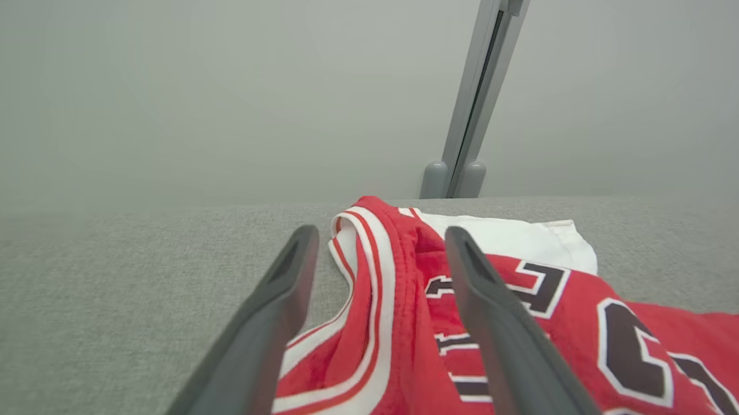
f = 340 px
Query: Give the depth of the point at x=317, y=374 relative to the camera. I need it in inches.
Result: 5.9 inches or so.
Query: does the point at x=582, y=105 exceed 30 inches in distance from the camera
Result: No
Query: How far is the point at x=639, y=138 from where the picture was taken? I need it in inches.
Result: The depth is 21.9 inches.
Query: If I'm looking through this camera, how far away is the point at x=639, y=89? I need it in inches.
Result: It's roughly 19.7 inches from the lens.
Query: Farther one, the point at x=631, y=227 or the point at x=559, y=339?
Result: The farther one is the point at x=631, y=227.
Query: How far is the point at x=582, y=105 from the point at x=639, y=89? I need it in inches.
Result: Somewhere around 3.7 inches.
